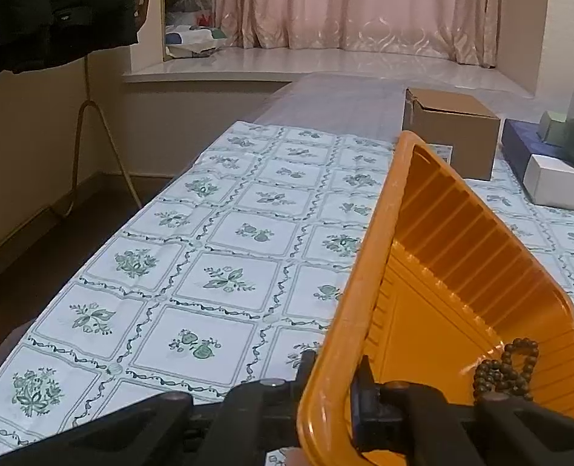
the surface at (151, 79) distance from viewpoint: 1.6 meters.
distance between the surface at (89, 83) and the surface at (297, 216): 1.2 meters.
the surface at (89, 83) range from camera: 1.4 meters.
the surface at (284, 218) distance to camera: 0.5 meters.
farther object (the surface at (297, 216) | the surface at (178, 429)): The surface at (297, 216).
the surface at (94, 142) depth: 1.6 meters.
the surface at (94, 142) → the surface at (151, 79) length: 0.3 meters.
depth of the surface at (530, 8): 1.3 meters.
